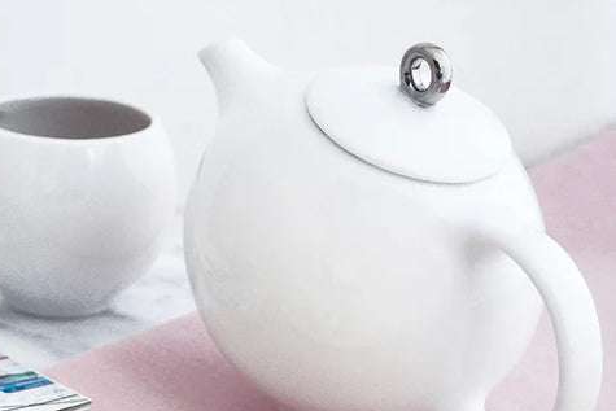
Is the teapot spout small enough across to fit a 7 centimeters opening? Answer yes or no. Yes
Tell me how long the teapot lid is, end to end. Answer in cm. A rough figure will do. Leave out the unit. 8
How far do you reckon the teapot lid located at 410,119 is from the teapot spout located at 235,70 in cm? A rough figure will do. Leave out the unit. 9
